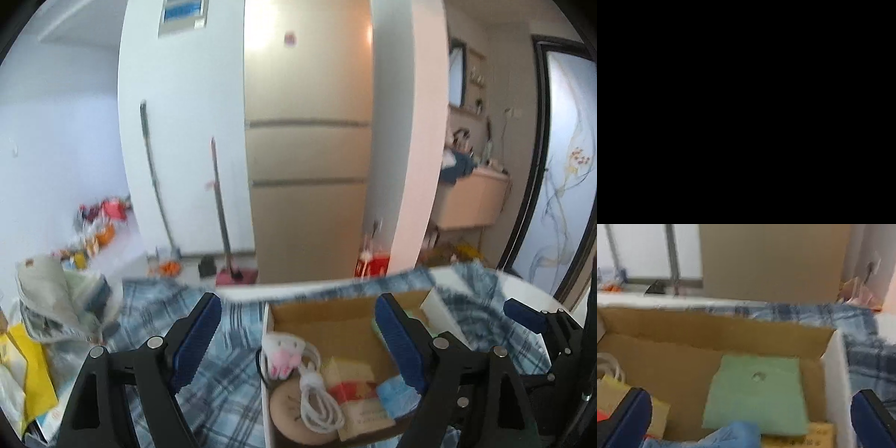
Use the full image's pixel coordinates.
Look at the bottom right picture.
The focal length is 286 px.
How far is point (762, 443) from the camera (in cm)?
17.6
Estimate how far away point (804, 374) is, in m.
0.25
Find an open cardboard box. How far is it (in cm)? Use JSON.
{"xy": [836, 375], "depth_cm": 21.1}
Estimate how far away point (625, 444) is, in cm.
8.2
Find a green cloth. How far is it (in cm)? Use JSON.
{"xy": [757, 391], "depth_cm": 20.8}
